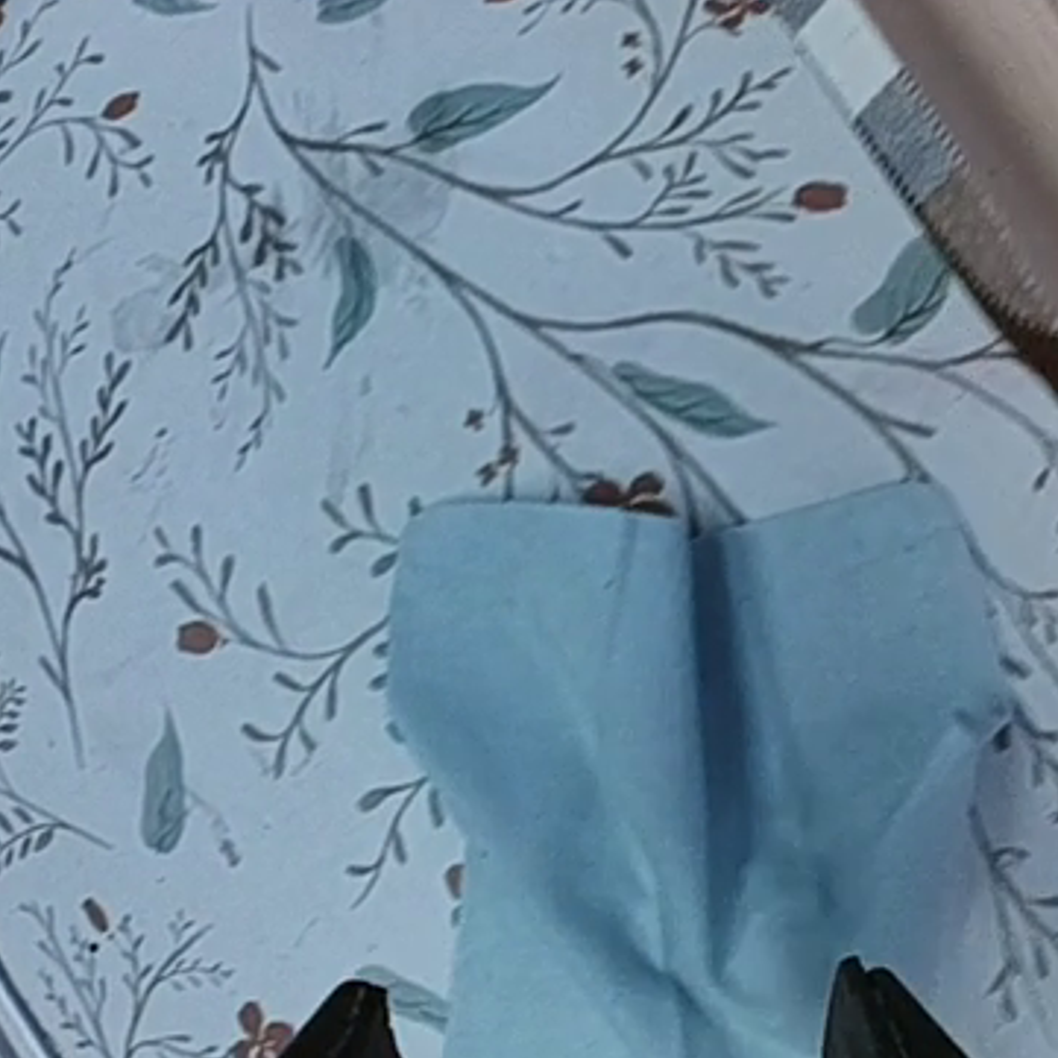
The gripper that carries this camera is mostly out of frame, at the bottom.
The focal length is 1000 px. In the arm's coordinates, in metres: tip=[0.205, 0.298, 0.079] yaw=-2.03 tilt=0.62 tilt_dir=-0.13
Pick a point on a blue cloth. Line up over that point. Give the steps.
Blue cloth: at (696, 751)
Going straight down, the gripper lands at: (704, 881)
Gap right in the image ≈ -0.001 m
Gap up in the image ≈ 0.022 m
Image right, in the arm's axes = (cos(yaw), sin(yaw)) = (cos(-2.03), sin(-2.03)) = (-0.443, -0.896)
Image up, in the arm's axes = (-sin(yaw), cos(yaw)) = (0.896, -0.443)
Move = gap right × image right + gap up × image up = -0.001 × (-0.443, -0.896) + 0.022 × (0.896, -0.443) = (0.020, -0.009) m
New position = tip + move = (0.205, 0.298) + (0.020, -0.009) = (0.225, 0.289) m
Length of the move = √(0.020² + (-0.009)²) = 0.022 m
Lined up to begin with (within 0.02 m)? 0.022 ≥ 0.02, so no
